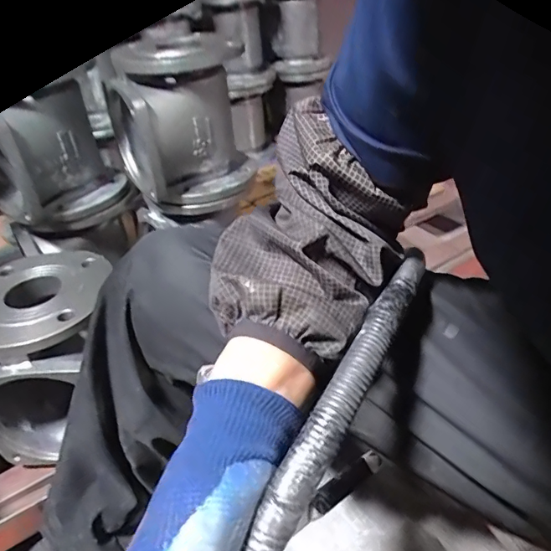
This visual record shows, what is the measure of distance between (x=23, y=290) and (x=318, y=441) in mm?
468

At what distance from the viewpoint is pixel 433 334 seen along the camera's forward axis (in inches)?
14.06

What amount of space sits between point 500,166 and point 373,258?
0.313ft

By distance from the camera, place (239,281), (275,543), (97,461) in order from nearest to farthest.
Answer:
(275,543) < (239,281) < (97,461)

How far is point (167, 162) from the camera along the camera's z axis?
26.25 inches

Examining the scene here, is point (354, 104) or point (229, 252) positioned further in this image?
point (229, 252)

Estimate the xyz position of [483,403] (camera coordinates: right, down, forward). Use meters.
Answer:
(0.137, 0.084, 0.320)

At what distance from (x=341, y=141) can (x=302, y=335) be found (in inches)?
4.96

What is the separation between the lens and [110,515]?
1.562ft

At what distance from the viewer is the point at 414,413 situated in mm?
344

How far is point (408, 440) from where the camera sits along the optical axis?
35.1 centimetres

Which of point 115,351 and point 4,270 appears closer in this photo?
point 115,351

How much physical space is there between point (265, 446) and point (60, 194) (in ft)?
1.854

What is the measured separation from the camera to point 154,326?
0.380 metres

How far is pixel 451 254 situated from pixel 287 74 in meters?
0.649

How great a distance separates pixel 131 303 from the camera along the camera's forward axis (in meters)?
0.368

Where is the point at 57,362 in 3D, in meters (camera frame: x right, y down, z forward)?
(-0.231, 0.092, 0.515)

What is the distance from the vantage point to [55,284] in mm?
594

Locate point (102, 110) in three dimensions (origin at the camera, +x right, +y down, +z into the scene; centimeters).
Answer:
(-33.1, -31.5, 93.0)

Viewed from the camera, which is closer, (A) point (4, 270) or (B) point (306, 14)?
(A) point (4, 270)

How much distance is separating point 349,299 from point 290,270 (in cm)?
4.3

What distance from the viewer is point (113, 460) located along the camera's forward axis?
0.462 metres

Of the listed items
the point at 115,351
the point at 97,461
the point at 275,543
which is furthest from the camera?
the point at 97,461
